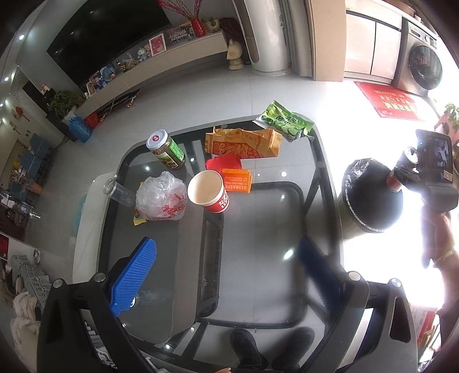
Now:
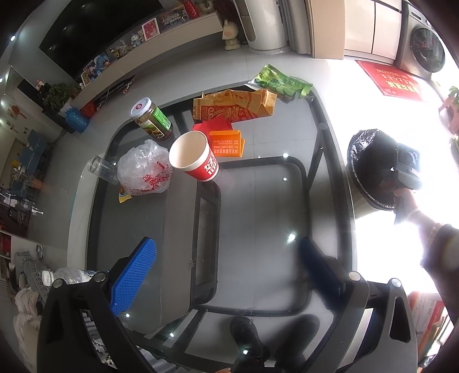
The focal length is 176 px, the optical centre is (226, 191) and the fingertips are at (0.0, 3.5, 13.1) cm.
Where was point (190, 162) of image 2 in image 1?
[208, 200]
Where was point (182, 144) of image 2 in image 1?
[199, 182]
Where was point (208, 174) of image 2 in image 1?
[221, 207]
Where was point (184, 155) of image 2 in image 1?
[201, 192]
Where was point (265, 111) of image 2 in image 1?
[271, 154]
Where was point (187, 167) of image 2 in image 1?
[205, 204]
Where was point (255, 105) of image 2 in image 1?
[264, 148]
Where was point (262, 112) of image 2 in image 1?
[269, 154]
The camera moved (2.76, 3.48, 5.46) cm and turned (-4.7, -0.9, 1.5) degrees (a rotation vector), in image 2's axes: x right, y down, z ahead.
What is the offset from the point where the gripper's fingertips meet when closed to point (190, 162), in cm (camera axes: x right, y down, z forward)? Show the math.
Match in image 1: (208, 200)
Lens distortion: small
Corrected for the turn = (208, 200) rotated by (4.7, 0.9, -1.5) degrees = (211, 186)
Parallax in y = 186 - 162 = 24 px
Pixels from centre = 186 - 191 = -5 px
Depth = (focal length · move down - pixels from centre · move ahead) / parallax = (176 · 3.48 - (-5) · 5.46) / 24 = (612.48 - (-27.3)) / 24 = 639.78 / 24 = 26.7 cm
Right of the camera ≈ -5.6 cm
Down from the camera ≈ -4.5 cm
Offset = (right, down, depth) - fingertips = (-5.6, -4.5, 26.7) - (0.0, 3.5, 13.1) = (-5.6, -8.0, 13.6) cm
Between the fingers? no
